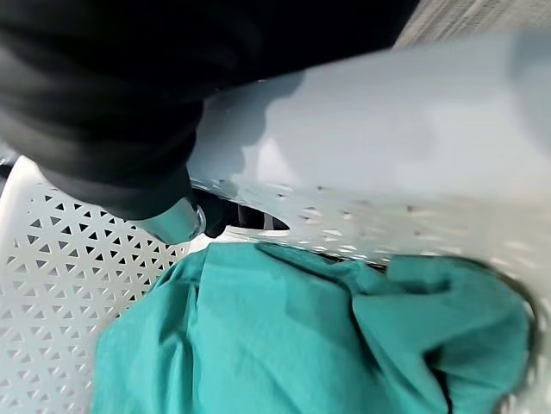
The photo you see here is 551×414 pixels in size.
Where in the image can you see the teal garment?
[301,337]

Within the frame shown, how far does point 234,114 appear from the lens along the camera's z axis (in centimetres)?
7.3

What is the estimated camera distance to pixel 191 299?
160 millimetres

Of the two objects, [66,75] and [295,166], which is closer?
[66,75]

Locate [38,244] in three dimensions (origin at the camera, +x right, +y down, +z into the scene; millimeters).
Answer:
(-147, 23, 161)

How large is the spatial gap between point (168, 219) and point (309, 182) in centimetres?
4.7

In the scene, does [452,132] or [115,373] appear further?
[115,373]

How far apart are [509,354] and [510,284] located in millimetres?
27

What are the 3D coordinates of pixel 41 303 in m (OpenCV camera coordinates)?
(-0.151, 0.062, 0.165)

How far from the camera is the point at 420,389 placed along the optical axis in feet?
0.35

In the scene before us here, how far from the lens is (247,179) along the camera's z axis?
0.08 meters

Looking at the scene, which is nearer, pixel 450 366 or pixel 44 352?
pixel 450 366

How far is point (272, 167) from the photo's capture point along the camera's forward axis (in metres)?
0.07

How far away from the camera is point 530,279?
0.09m

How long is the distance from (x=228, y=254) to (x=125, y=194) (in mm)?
105

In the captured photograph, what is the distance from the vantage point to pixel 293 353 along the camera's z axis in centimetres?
10.9

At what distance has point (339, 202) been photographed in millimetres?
71

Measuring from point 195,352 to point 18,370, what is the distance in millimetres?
123
